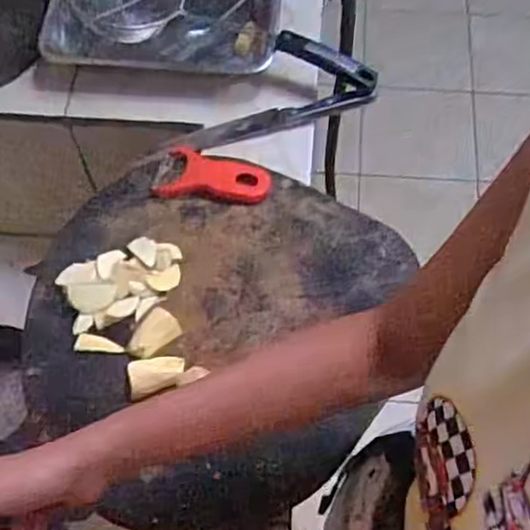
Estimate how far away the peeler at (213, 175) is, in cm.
69.2
